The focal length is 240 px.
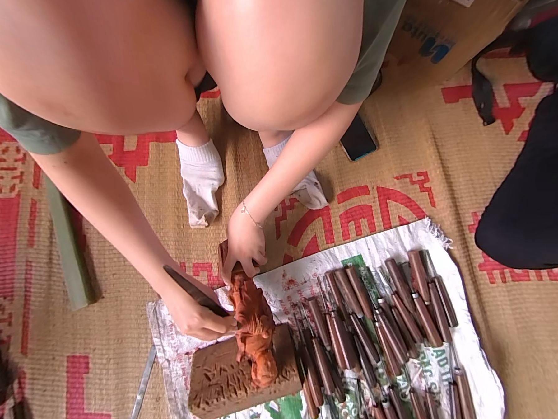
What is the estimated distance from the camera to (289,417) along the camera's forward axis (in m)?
0.48

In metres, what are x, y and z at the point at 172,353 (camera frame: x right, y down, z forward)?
(-0.220, 0.296, 0.486)

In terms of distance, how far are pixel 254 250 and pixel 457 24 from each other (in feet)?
2.01

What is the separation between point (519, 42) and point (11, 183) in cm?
133.1

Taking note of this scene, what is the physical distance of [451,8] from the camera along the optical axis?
45.9 cm

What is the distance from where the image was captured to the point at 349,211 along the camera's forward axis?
56.3 cm

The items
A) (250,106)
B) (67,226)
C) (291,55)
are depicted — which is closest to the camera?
(291,55)

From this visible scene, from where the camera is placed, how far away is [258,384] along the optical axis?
406 mm

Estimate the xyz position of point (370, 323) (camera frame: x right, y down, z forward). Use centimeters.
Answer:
(19.9, 24.6, 51.0)

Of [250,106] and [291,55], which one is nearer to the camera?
[291,55]

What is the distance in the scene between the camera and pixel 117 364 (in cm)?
49.8

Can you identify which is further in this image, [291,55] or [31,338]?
[31,338]

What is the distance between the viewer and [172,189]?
1.872ft

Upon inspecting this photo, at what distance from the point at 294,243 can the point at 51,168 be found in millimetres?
428

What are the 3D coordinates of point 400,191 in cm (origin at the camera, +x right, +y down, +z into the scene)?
(29.2, -4.4, 56.8)

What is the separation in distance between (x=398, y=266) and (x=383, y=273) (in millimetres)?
36

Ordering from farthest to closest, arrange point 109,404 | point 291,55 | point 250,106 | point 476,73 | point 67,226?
point 476,73, point 67,226, point 109,404, point 250,106, point 291,55

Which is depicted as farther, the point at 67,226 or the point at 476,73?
the point at 476,73

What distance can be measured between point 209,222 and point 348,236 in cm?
32.4

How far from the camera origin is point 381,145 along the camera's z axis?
590 millimetres

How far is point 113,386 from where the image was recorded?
0.49m

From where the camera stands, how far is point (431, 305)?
0.52 m

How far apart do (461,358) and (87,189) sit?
741 mm
